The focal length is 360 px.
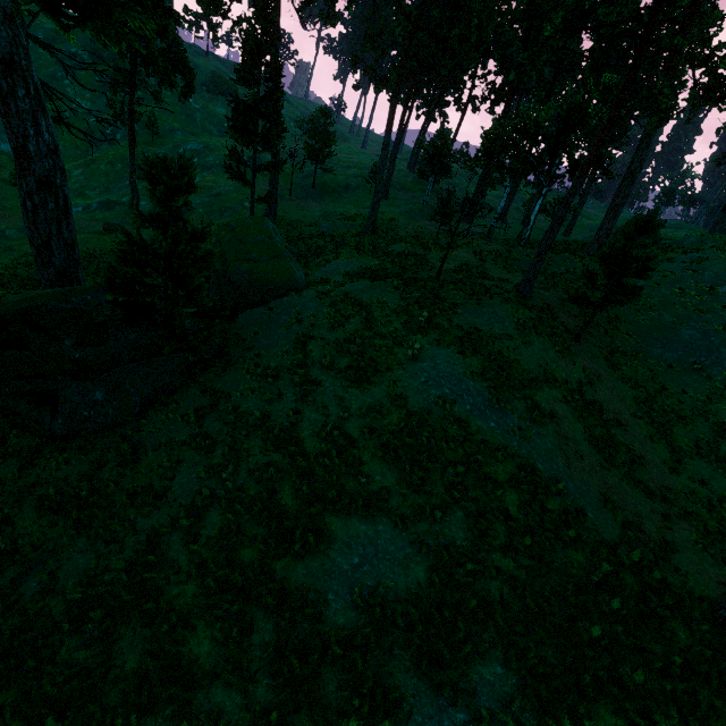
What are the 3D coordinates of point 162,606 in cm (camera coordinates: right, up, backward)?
(-470, -571, -852)

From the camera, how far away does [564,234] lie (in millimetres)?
49531

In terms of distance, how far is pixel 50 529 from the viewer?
1024 cm

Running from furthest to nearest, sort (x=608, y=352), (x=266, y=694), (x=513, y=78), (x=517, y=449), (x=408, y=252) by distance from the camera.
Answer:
(x=513, y=78), (x=408, y=252), (x=608, y=352), (x=517, y=449), (x=266, y=694)

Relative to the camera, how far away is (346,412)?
1223 cm

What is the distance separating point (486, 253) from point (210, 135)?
189ft

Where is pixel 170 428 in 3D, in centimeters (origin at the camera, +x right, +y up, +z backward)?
(-696, -236, -1315)

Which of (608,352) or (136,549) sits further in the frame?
(608,352)

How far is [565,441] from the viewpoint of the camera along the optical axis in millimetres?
12305

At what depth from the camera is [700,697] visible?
25.0ft

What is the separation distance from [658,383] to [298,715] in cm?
1967

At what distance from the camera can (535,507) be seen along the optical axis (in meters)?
10.4

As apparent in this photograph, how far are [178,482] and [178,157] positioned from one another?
10.5 meters

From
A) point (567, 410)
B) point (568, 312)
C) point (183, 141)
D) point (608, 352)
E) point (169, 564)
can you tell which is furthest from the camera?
point (183, 141)

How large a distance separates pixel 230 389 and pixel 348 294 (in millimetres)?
7811

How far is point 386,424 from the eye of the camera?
11.8 m

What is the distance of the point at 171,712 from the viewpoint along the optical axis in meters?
7.15

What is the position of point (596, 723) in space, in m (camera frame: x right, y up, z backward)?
(4.33, -6.69, -6.75)

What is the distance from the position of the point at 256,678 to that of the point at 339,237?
29297 mm

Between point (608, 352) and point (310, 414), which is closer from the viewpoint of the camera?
point (310, 414)

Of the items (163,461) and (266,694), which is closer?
(266,694)

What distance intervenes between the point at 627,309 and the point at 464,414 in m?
15.6

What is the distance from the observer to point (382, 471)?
1066 centimetres
